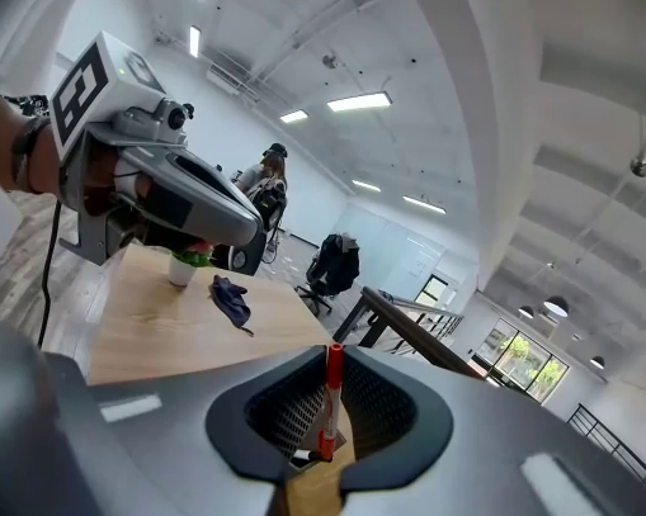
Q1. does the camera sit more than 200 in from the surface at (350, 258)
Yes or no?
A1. no

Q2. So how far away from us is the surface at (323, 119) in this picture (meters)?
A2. 4.178 m

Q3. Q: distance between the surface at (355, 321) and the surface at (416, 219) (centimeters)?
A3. 478.5 cm

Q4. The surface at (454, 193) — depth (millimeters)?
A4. 3690 mm

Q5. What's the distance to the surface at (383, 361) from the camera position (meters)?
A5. 0.084 m

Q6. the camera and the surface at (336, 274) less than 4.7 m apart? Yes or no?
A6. yes

